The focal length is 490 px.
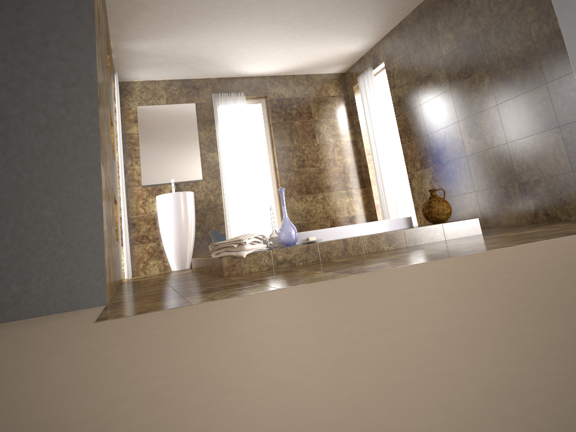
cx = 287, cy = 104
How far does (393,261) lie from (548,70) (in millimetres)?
2382

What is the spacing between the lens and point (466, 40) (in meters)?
4.79

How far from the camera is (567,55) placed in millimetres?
3698

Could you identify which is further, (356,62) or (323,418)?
(356,62)

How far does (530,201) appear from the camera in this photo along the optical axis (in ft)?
13.5

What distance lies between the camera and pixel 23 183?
2.39m

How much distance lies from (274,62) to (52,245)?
4.58 meters

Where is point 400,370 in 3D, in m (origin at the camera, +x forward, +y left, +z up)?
(0.63, -0.15, -0.35)

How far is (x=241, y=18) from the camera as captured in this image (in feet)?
17.1

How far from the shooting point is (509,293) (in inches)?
42.0

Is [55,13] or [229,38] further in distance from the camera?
[229,38]

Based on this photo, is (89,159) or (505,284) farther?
(89,159)

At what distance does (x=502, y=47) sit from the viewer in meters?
4.33

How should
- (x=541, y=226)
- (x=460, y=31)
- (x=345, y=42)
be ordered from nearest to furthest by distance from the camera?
(x=541, y=226), (x=460, y=31), (x=345, y=42)

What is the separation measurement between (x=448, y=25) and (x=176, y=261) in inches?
160

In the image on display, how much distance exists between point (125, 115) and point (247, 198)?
1.95m

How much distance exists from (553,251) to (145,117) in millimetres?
5492

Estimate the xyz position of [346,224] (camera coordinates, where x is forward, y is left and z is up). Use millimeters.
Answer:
(6806, -815, -1687)

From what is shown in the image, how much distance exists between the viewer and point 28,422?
65cm

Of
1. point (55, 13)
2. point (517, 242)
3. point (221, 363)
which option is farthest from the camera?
point (55, 13)

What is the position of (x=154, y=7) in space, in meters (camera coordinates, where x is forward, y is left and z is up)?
(4.70, 1.29, 0.94)

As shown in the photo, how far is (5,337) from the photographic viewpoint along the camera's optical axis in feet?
5.41

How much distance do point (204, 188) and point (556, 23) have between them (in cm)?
448
